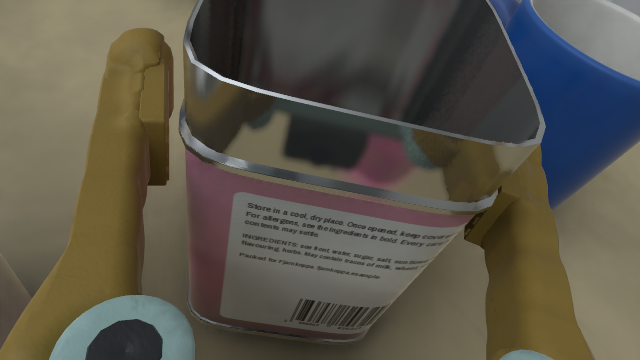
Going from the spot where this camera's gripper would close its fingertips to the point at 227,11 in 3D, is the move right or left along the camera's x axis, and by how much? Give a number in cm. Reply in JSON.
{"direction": "left", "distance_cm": 3.0}

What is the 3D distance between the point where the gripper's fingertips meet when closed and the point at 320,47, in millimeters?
24

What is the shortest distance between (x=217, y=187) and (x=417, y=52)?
0.290 ft

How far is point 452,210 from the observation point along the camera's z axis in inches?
3.40

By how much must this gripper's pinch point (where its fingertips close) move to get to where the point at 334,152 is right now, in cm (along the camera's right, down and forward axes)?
(-0.1, 1.8, -5.8)

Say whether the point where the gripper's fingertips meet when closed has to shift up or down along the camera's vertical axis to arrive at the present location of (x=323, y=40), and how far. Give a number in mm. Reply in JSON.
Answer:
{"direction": "up", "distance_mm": 25}

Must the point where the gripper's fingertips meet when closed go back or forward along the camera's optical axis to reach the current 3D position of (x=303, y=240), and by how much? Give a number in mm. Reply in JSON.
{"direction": "back", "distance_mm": 34}

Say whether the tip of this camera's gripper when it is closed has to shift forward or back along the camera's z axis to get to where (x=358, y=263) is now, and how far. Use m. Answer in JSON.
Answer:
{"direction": "back", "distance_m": 0.026}

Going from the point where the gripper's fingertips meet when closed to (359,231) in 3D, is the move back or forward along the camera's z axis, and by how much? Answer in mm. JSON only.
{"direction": "back", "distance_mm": 38}

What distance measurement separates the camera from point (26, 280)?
0.145 m

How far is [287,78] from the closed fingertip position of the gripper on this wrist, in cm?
2.8

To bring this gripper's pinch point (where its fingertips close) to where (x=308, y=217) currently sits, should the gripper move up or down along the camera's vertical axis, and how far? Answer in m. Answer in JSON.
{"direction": "down", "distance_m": 0.032}

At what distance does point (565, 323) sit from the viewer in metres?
0.078

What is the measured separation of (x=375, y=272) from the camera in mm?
111

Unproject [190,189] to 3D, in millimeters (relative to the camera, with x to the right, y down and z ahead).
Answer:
(-31, 2, 95)

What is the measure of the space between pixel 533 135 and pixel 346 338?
106mm

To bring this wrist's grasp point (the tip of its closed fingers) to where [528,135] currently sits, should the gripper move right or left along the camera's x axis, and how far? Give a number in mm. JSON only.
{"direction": "right", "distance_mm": 39}

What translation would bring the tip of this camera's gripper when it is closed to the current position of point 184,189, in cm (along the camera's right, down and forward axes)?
(-6.7, 2.7, 5.2)

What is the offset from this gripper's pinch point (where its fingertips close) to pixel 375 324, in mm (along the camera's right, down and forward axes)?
(19, 83, 32)

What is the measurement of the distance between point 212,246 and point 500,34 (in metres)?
0.094
